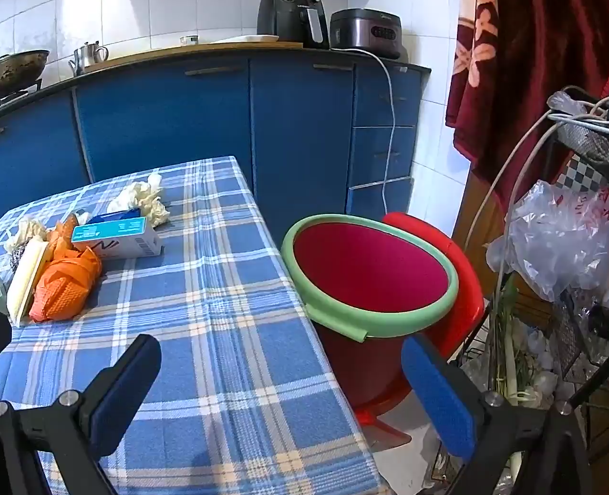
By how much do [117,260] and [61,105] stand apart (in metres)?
0.542

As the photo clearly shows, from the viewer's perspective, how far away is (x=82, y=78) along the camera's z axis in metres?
0.446

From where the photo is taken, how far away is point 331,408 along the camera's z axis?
16.5 centimetres

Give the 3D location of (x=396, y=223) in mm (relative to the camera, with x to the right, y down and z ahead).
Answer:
(170, -44, 519)

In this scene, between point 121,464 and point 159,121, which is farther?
point 159,121

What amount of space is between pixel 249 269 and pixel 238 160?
615 millimetres

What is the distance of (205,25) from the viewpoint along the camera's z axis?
0.902m

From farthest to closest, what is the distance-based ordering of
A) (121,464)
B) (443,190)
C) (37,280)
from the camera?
(443,190) > (37,280) > (121,464)

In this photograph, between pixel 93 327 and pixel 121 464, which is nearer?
pixel 121 464

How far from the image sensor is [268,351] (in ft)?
0.650

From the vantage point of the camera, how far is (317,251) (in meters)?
0.479

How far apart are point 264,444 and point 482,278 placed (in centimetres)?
109.5

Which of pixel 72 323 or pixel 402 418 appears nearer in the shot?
pixel 72 323

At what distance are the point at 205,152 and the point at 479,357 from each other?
0.857 meters

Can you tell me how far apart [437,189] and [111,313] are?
1.277 m

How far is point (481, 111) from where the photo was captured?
618 millimetres

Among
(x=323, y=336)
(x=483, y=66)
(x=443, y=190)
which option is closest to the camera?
(x=323, y=336)

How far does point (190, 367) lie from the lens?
7.09 inches

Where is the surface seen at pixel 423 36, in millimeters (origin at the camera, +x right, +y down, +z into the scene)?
(523, -881, 919)

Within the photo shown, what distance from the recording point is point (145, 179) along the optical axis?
1.523 feet

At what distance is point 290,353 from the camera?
19.8cm

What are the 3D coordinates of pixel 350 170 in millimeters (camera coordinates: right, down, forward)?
(175, -285, 1060)

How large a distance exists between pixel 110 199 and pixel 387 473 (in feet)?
2.662
